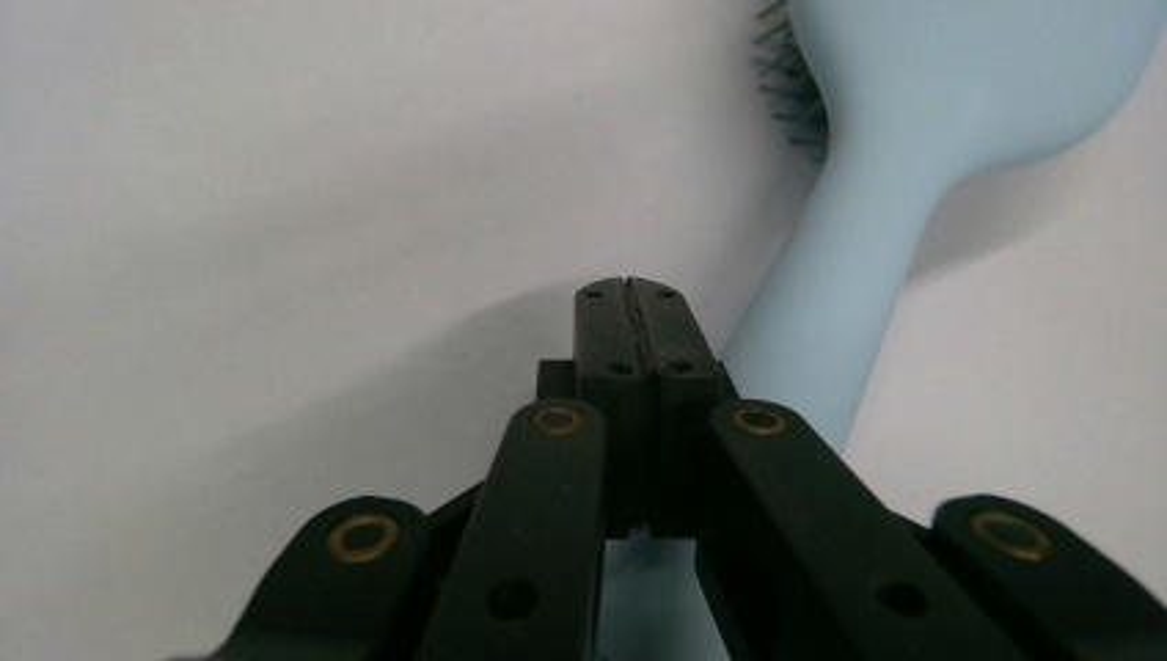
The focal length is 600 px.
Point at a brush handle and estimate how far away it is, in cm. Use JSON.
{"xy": [799, 353], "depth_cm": 10.1}
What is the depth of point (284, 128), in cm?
11.9
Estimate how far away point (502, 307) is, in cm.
11.8
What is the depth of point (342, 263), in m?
0.115
